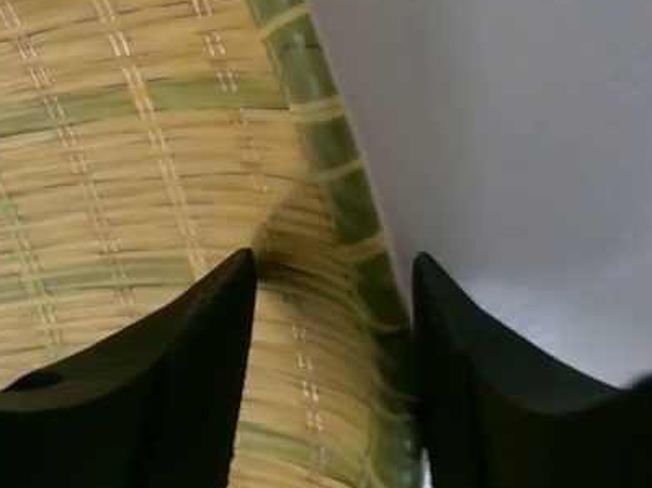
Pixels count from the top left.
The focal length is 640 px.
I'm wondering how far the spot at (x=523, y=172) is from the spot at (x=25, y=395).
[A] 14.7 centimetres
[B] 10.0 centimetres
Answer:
[B] 10.0 centimetres
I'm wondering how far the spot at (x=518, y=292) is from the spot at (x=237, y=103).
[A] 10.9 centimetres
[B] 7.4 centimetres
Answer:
[B] 7.4 centimetres
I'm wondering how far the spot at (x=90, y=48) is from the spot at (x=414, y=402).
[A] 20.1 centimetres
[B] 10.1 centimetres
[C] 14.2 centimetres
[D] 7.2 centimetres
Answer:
[B] 10.1 centimetres
